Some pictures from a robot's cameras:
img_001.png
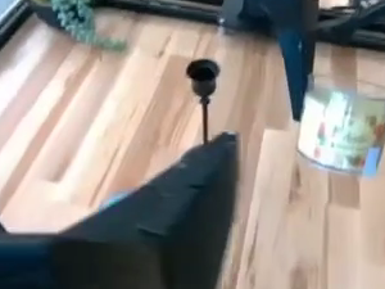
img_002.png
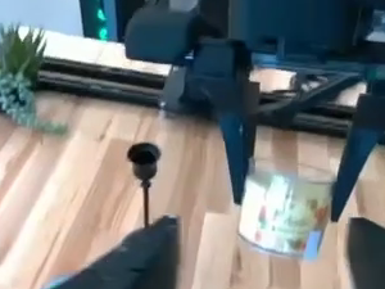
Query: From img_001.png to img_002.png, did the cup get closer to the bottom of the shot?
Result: yes
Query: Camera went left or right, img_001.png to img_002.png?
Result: right
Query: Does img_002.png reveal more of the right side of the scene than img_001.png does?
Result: yes
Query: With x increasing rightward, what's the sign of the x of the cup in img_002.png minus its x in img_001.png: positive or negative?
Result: negative
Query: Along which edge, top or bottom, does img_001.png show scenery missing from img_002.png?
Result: bottom
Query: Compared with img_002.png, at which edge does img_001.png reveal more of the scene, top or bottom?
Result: bottom
